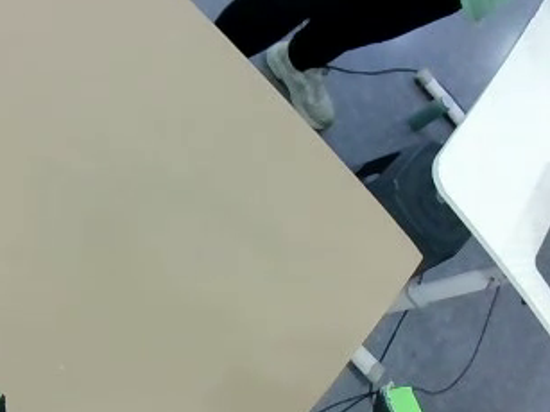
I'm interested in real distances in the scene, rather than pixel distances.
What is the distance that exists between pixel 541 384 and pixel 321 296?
1.741 meters

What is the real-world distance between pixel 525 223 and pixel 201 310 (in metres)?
0.651

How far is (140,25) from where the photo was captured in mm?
877

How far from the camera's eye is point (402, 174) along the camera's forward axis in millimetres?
1622

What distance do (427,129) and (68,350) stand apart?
1808mm

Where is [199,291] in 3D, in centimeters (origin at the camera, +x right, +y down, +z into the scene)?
(-9.3, 10.7, 80.7)

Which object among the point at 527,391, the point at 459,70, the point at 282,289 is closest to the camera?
the point at 282,289

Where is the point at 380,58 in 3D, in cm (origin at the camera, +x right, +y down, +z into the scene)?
(39.0, -52.9, 229.2)

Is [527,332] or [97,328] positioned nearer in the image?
[97,328]

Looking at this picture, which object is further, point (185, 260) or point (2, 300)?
point (185, 260)

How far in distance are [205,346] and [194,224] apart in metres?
0.156

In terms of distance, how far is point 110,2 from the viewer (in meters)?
0.866

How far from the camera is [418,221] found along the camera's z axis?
1.608 m

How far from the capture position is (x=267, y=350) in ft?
2.714

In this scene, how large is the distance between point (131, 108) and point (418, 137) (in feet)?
5.229

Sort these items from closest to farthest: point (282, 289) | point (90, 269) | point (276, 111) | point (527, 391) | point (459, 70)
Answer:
point (90, 269) → point (282, 289) → point (276, 111) → point (527, 391) → point (459, 70)

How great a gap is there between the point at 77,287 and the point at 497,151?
2.568 ft

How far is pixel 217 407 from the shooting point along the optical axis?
2.546 feet

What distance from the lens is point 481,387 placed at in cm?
210.6

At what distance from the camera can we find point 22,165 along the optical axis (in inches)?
29.44

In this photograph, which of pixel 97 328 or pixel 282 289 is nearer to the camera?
pixel 97 328

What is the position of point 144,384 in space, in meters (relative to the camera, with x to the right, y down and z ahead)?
(-0.153, 0.213, 0.743)

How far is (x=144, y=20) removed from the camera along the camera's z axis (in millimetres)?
882
